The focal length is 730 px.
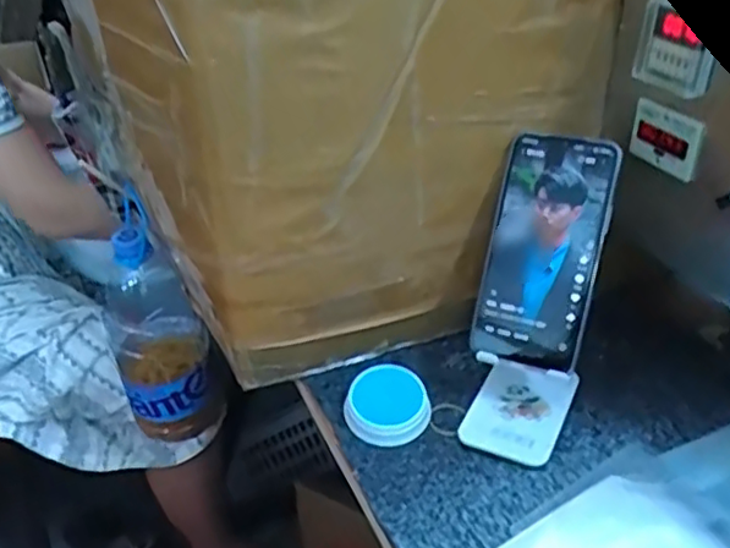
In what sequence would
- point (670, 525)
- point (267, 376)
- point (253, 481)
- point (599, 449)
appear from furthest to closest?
point (253, 481) → point (267, 376) → point (599, 449) → point (670, 525)

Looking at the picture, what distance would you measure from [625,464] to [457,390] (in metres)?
0.134

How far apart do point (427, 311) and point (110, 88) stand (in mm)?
310

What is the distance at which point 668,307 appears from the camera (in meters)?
0.684

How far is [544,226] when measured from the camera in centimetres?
51.2

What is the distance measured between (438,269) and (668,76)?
0.700 ft

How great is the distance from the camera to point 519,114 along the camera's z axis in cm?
53.0

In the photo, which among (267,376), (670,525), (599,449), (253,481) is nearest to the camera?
(670,525)

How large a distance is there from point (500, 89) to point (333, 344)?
23.5 centimetres

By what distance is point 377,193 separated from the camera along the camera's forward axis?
20.58 inches

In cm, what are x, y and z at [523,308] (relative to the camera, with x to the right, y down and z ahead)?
(11.3, 2.5, 51.9)

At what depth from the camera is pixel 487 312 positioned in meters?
0.526

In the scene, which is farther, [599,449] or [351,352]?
[351,352]

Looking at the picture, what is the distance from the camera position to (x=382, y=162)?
508 mm

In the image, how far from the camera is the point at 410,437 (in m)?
0.531

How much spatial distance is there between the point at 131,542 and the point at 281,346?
821 millimetres

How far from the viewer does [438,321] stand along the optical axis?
0.604 m

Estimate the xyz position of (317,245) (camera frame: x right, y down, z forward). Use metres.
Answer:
(-0.035, -0.021, 0.534)

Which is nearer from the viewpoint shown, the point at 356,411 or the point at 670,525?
the point at 670,525

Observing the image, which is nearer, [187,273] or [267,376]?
[267,376]

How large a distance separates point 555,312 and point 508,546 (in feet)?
0.523

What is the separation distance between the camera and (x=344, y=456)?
0.527m

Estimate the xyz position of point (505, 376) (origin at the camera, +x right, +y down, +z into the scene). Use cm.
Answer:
(11.1, 8.0, 57.3)
